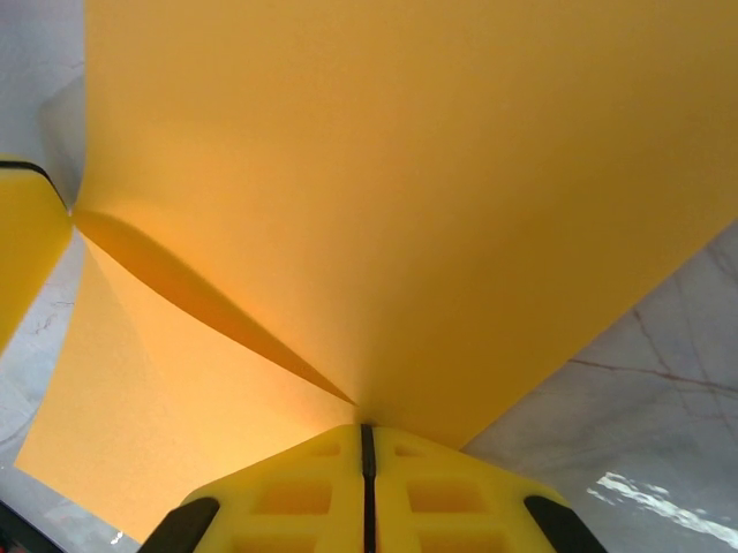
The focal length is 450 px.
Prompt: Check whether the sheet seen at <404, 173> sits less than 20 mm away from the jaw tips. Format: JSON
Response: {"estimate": false}

